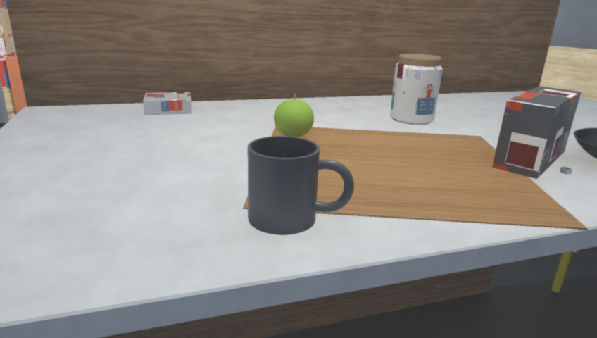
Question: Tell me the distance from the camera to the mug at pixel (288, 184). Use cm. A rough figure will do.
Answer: 40

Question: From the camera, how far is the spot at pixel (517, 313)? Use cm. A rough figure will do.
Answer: 148

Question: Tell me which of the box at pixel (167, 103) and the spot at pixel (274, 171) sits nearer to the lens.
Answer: spot at pixel (274, 171)

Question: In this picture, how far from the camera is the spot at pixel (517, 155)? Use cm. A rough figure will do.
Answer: 59

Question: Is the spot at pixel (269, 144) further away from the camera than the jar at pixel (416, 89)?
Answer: No.

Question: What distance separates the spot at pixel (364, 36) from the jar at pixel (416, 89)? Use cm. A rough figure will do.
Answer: 34

